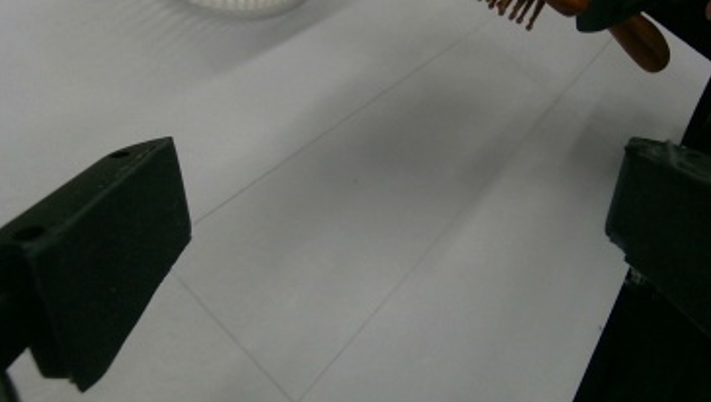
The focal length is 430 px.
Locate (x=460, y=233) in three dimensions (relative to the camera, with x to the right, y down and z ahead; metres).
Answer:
(0.063, 0.019, 0.252)

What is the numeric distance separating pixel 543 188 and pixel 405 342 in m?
0.156

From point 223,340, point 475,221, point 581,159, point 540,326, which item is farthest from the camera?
point 581,159

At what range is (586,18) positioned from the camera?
0.213 metres

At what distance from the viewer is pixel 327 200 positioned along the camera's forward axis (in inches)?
9.30

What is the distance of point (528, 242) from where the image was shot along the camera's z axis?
0.866ft

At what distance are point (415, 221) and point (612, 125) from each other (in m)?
0.227

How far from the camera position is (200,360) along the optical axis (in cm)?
18.1

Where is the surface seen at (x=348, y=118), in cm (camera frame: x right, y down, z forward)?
(-0.4, -5.3, 26.8)

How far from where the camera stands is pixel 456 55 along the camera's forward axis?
0.332 m

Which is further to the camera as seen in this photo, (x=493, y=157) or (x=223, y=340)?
(x=493, y=157)

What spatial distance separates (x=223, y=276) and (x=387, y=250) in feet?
0.280

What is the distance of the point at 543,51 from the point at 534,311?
24.8 cm

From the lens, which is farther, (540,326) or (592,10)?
(540,326)

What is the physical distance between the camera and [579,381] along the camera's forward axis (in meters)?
0.228

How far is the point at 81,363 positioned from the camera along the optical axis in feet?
0.204

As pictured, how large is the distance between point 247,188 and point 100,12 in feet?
0.465

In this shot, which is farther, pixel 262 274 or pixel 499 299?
pixel 499 299

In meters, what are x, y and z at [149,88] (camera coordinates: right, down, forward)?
(-0.113, -0.062, 0.236)

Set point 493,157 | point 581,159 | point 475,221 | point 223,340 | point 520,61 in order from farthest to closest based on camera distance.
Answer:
point 520,61 → point 581,159 → point 493,157 → point 475,221 → point 223,340

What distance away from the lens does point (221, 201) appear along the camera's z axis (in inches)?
8.58

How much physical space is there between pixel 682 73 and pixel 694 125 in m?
0.079

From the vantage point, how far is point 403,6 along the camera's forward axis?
1.117 ft
